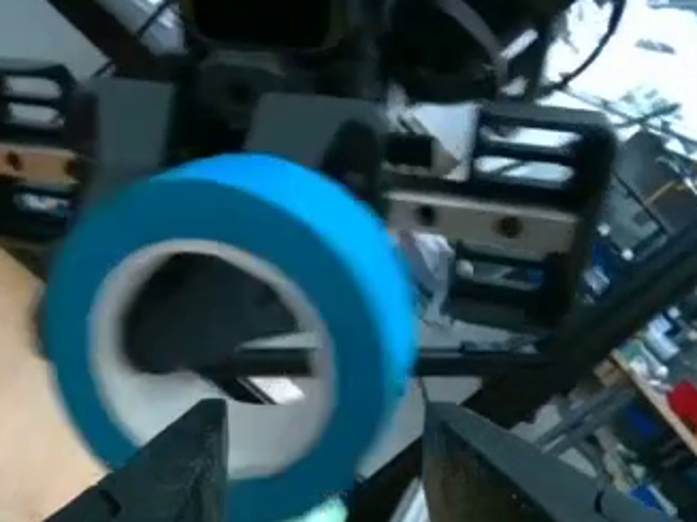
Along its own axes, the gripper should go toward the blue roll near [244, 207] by 0.01 metres left and 0.03 metres up.
